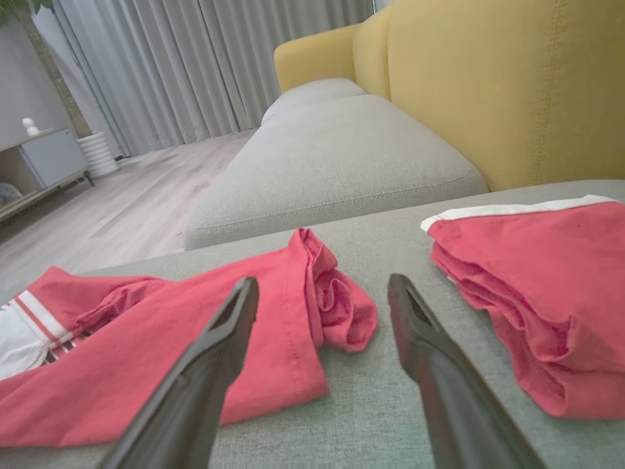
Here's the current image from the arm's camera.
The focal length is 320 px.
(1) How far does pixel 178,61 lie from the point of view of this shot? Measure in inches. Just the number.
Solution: 130.2
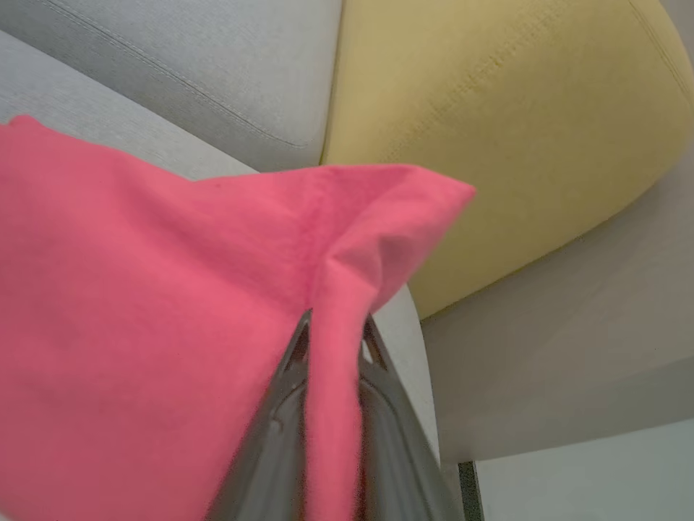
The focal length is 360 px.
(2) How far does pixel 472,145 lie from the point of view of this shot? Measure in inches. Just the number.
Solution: 15.6
